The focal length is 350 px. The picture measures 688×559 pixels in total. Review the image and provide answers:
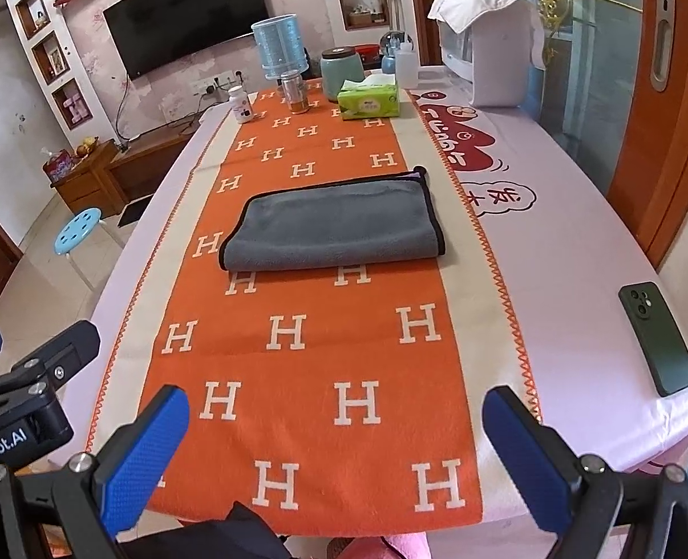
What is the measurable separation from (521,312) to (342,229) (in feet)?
0.843

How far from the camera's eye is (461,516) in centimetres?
23.7

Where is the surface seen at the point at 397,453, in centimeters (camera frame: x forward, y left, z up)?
(28.6, -4.9, -15.7)

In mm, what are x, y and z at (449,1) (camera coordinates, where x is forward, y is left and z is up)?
(594, -250, 646)

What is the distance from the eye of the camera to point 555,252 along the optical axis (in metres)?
0.405

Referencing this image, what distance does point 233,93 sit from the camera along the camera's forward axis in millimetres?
794

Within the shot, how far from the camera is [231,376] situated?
1.201 feet

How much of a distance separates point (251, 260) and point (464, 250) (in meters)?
0.277

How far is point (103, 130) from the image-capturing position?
2.085m

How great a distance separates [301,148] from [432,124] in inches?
11.11

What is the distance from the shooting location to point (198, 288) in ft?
1.529

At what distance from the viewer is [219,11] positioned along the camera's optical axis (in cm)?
162.7

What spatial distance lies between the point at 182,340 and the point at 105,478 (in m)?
0.381

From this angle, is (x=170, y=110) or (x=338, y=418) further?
(x=170, y=110)

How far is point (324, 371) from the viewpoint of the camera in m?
0.355

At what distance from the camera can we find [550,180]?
50.6cm

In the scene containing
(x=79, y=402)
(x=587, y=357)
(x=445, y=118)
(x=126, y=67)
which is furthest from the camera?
(x=126, y=67)

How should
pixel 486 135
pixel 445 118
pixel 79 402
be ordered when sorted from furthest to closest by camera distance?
pixel 445 118, pixel 486 135, pixel 79 402

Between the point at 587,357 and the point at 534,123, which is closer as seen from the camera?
the point at 587,357

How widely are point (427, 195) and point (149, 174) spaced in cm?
232.4

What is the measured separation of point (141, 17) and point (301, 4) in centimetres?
108.4

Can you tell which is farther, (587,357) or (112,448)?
(587,357)

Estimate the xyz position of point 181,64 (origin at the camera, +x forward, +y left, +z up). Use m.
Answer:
(1.904, 1.119, 1.510)
